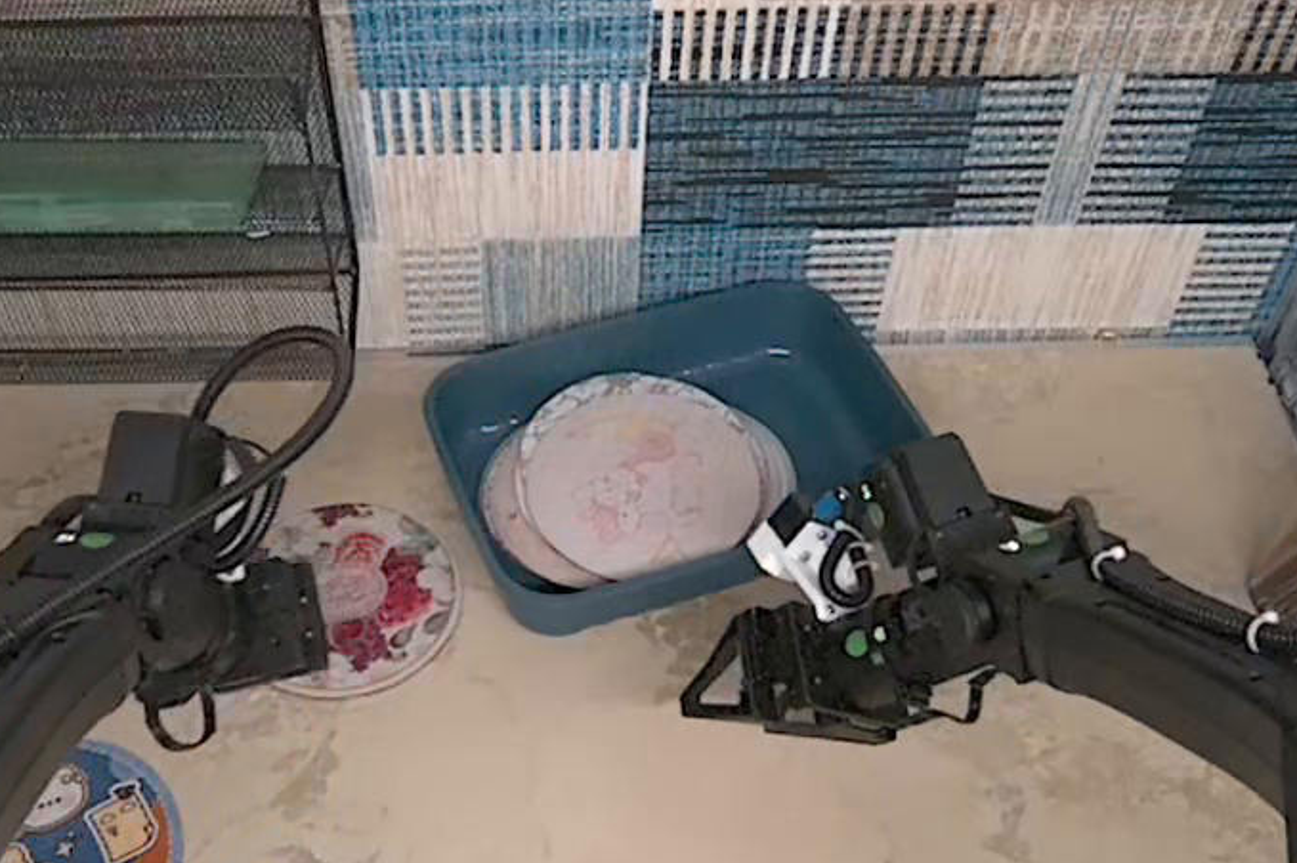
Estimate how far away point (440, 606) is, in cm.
107.4
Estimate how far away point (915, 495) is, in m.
0.787
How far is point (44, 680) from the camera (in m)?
0.579
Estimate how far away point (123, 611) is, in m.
0.634
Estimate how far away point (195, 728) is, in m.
1.013
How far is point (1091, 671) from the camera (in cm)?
66.4
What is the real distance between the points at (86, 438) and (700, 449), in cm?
49.9
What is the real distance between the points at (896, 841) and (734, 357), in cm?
43.5
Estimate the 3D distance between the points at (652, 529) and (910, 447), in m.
0.318
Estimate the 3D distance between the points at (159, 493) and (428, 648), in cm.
36.4
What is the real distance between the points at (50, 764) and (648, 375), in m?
0.691
